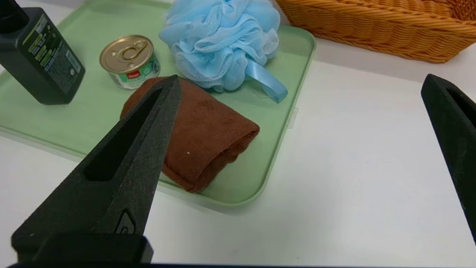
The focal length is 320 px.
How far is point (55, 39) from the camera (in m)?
0.36
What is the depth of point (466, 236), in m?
0.28
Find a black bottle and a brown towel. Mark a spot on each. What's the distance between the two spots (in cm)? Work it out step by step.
Black bottle: pixel (27, 46), depth ≈ 31.7 cm
Brown towel: pixel (213, 133), depth ≈ 29.0 cm
Gap across the image ≈ 21.2 cm
Depth gap = 31.7 − 29.0 = 2.7 cm
Total distance = √(gap across the image² + depth gap²) = √(21.2² + 2.7²) = 21.4 cm
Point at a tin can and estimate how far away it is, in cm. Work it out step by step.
Pixel: (128, 61)
Opposite edges: (109, 74), (152, 47)
Span in the image = √((152 − 109)² + (74 − 47)²) = 51 px
Real span ≈ 5.9 cm
Distance from the camera = focal length × real span / span in the image = 320 × 5.9 / 51 = 37.0 cm
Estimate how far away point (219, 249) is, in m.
0.28
